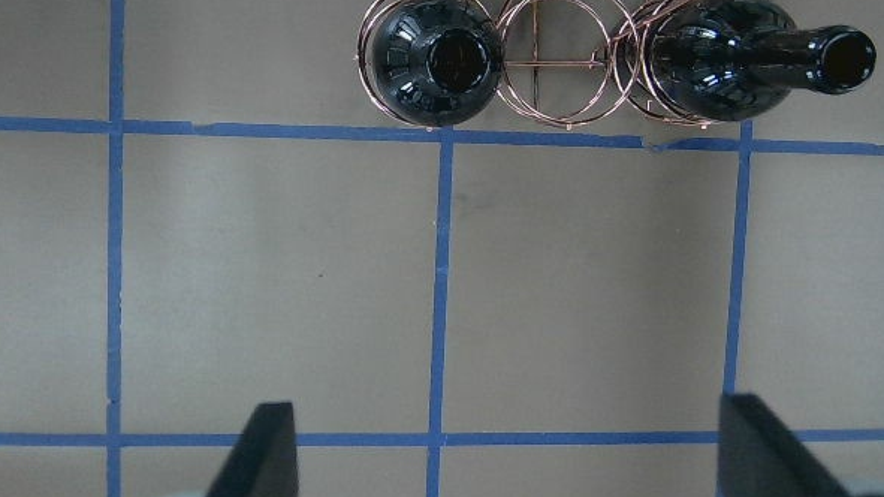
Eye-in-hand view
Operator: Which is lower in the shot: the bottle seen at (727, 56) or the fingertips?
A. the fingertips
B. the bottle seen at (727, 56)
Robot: A
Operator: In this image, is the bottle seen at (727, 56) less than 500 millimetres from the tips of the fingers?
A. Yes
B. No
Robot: A
